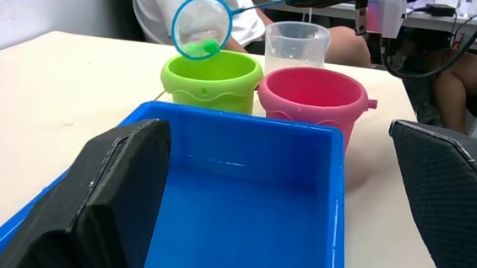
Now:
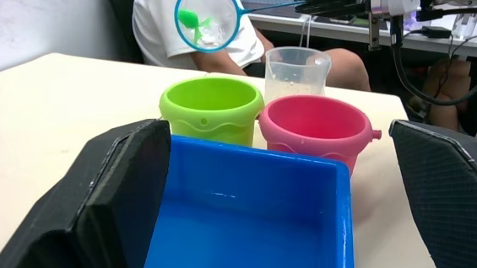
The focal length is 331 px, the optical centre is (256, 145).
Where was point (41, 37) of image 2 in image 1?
[42, 15]
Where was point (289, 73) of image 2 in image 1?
[289, 47]
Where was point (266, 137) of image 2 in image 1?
[264, 106]
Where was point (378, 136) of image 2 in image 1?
[374, 106]
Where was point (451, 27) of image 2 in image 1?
[455, 5]
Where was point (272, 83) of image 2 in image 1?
[271, 57]
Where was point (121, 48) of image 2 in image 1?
[122, 27]
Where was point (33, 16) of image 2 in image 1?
out of view
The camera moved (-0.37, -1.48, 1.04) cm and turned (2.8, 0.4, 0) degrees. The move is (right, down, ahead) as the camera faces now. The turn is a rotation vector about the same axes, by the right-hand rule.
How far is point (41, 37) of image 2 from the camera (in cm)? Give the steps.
Match in image 1: (42, 15)
Lens distortion: small
Without the rotation = (42, 15) rotated by (-2.8, -0.4, 0) degrees = (43, 33)
Shift in y = 33 - 37 = -4 px, too small to triangulate
Depth by eye ≈ 73.2 cm
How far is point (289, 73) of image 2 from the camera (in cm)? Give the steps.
Match in image 1: (289, 47)
Lens distortion: small
Without the rotation = (289, 47) rotated by (-2.8, -0.4, 0) degrees = (286, 64)
Shift in y = 64 - 73 = -9 px, too small to triangulate
Depth by eye ≈ 39.2 cm
